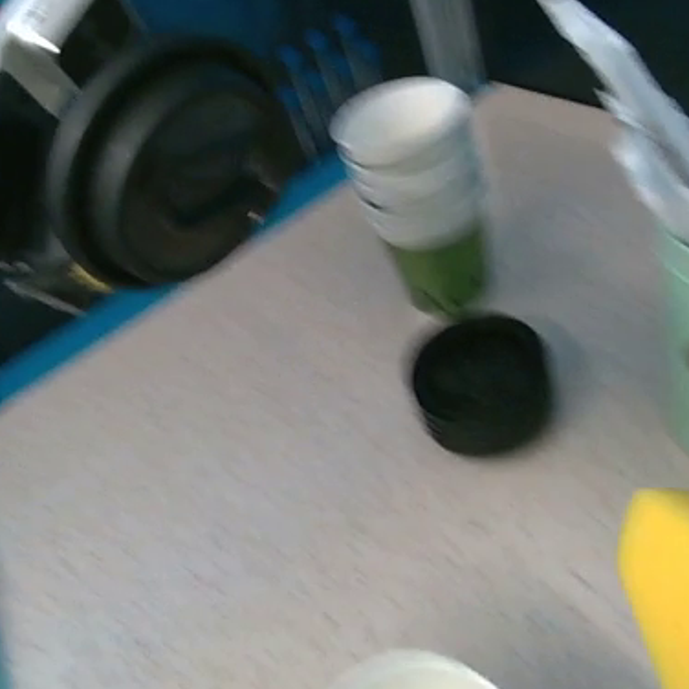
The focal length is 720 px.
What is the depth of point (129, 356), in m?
0.690
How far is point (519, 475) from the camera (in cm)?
44.9
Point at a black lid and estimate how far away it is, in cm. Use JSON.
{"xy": [481, 382], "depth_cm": 46.5}
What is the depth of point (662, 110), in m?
0.282
